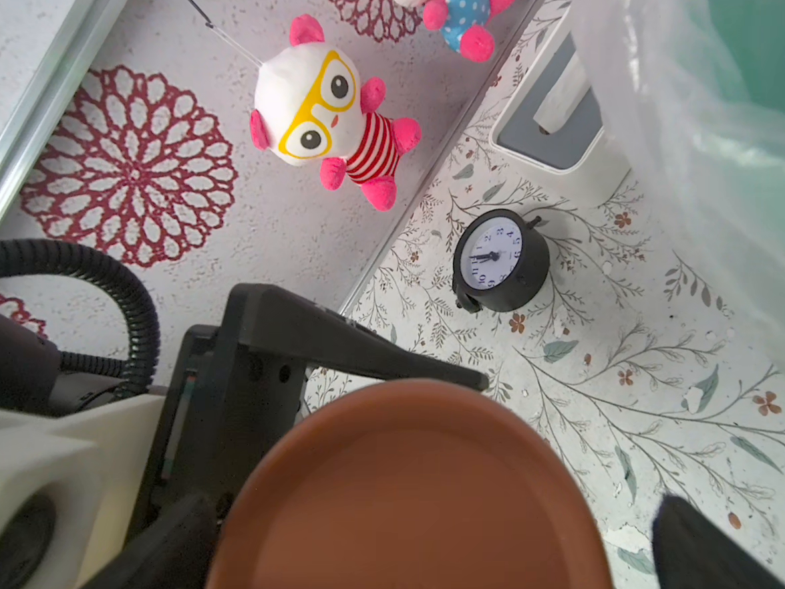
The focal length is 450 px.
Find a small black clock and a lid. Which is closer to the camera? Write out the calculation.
Small black clock: pixel (500, 263), depth: about 41.9 cm
Lid: pixel (409, 536), depth: about 8.3 cm
Comparison: 8.3 < 41.9
Closer to the camera: lid
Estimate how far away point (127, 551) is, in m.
0.076
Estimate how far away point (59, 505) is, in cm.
8.7
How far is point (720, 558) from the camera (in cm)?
7.6
